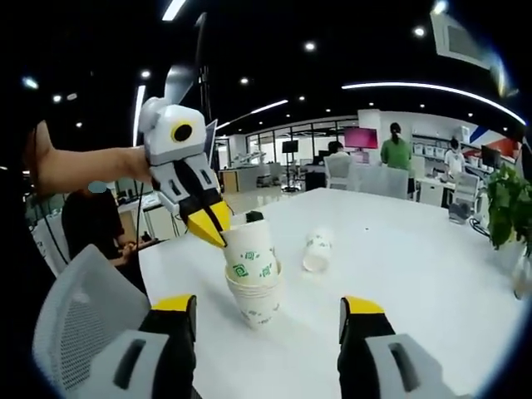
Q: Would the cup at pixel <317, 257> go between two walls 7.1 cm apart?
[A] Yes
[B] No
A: A
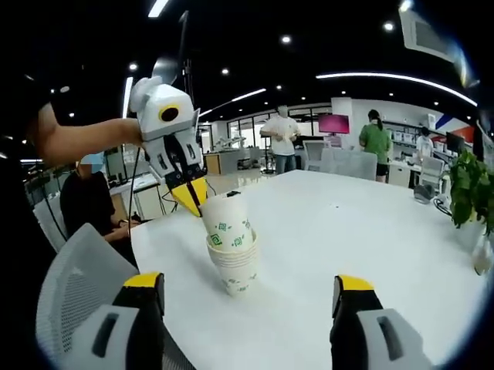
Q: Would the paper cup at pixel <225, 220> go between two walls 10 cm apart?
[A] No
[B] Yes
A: B
